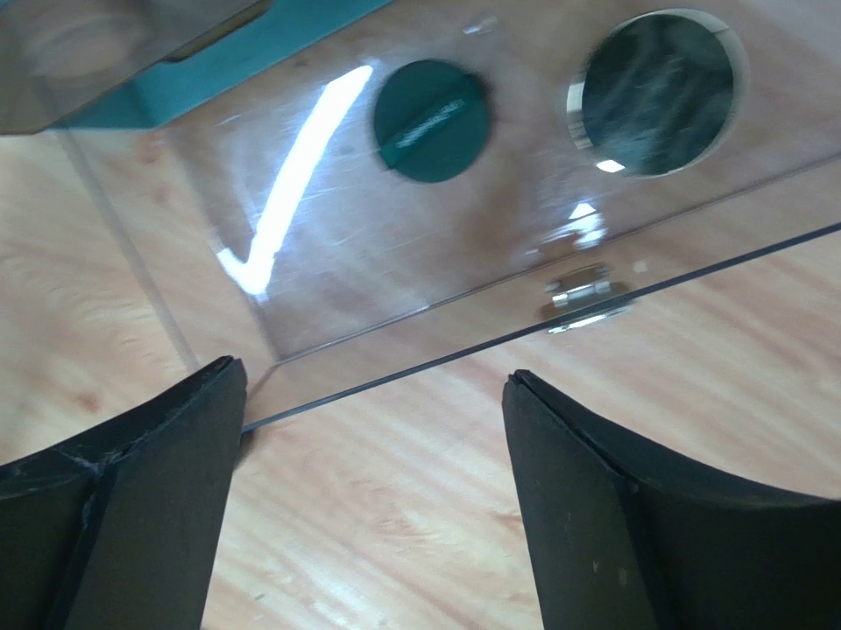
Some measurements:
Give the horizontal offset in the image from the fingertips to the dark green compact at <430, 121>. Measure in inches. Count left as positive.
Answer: -1.0
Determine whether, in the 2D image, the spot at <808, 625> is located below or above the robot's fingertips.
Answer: below
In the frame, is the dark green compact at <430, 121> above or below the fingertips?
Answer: above
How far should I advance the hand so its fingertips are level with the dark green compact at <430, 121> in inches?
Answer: 5.3
